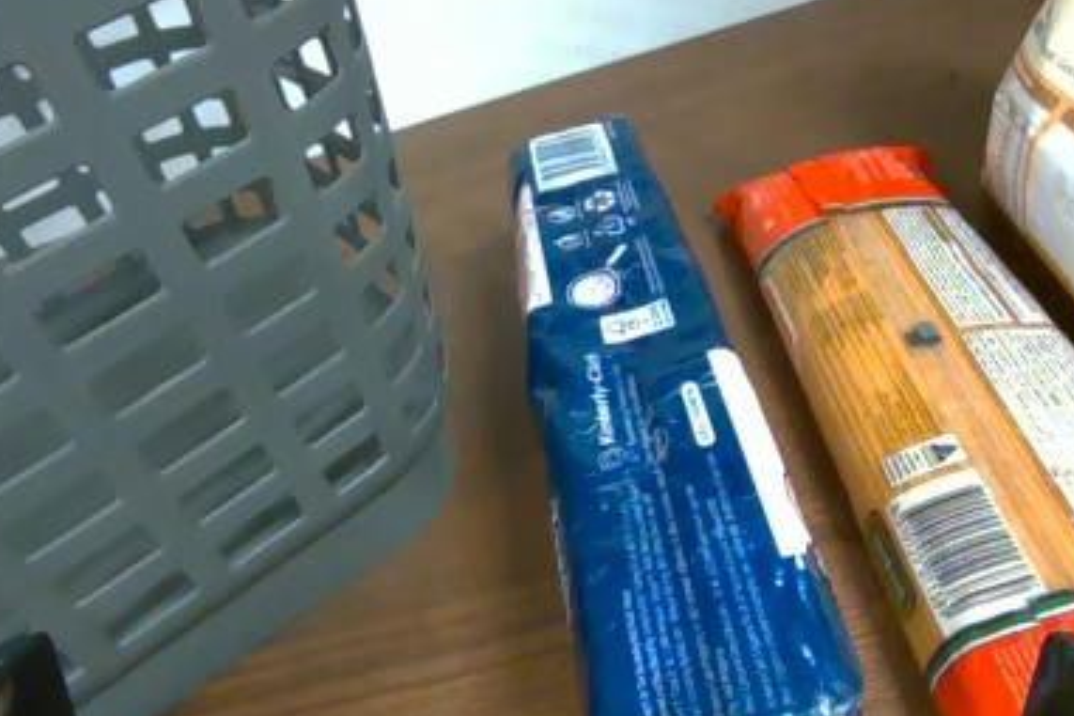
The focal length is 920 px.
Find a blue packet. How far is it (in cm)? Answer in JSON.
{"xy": [680, 520], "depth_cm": 21.4}
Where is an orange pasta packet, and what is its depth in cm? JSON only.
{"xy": [990, 463], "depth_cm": 25.5}
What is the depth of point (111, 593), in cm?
25.6
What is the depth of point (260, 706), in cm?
28.8
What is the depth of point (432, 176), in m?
0.541
